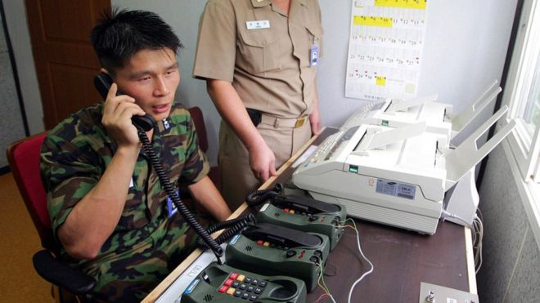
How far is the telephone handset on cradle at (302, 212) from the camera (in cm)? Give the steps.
Endpoints: (248, 195), (342, 233)
Physical size ≈ 27.5 cm
Size in the image = sqrt((342 - 248)^2 + (233 - 195)^2) = 101 px
Focal length ≈ 380 px
Distance from the camera = focal length * physical size / size in the image = 380 * 27.5 / 101 = 103.5 cm
